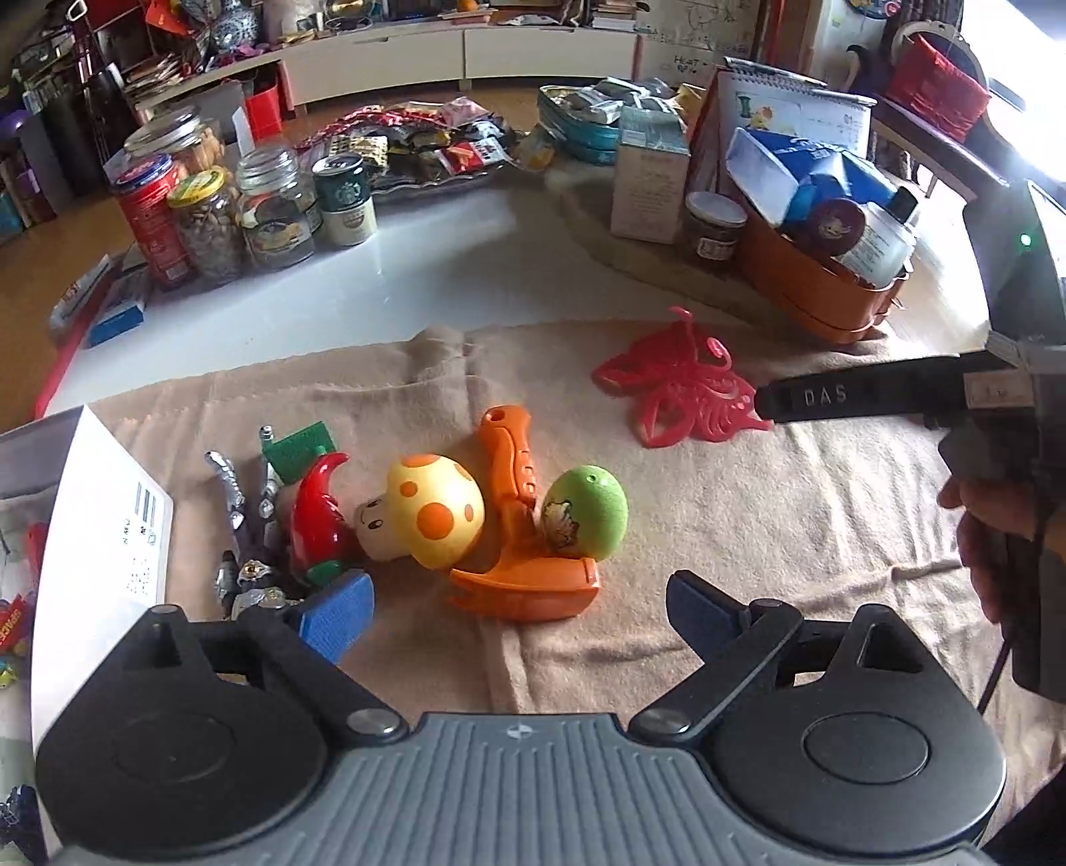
The tan cloth is at a depth of 303 mm.
The green egg is approximately 44 mm in width.
Between the white box located at <653, 151> and the green egg, the more distant from the lens is the white box.
The camera depth at the red butterfly is 339 mm.
